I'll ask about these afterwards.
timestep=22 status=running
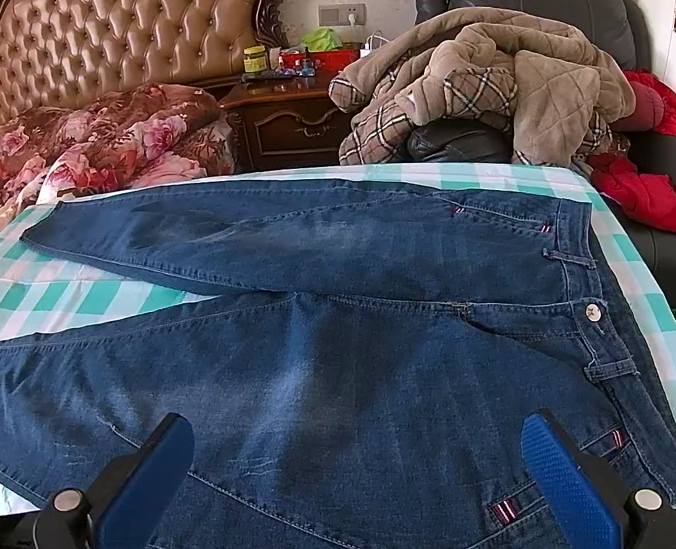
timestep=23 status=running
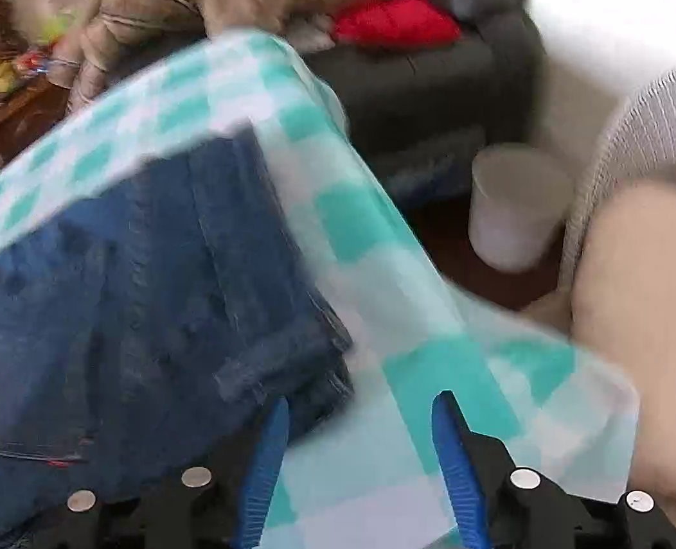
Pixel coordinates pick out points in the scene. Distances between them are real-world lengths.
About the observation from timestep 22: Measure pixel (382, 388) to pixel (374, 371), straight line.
1.7 centimeters
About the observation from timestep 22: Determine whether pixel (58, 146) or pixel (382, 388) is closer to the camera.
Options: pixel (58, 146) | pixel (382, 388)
pixel (382, 388)
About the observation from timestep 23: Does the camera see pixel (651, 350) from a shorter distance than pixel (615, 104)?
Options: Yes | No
Yes
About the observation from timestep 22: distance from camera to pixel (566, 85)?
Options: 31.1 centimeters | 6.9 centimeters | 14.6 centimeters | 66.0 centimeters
66.0 centimeters
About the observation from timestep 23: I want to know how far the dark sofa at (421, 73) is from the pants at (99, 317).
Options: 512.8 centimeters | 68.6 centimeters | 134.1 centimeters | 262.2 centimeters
68.6 centimeters
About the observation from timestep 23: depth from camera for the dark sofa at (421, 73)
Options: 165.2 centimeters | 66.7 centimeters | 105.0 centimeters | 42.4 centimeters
66.7 centimeters
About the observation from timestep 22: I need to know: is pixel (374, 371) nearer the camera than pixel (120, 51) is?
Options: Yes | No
Yes
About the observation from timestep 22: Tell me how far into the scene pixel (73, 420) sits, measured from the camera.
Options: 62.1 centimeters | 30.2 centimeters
30.2 centimeters
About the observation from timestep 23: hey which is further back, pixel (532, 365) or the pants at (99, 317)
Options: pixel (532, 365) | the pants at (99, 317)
pixel (532, 365)
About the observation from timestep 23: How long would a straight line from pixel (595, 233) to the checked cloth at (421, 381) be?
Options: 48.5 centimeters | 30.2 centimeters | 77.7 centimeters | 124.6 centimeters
30.2 centimeters
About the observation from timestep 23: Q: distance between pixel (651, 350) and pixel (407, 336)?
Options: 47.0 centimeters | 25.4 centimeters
25.4 centimeters
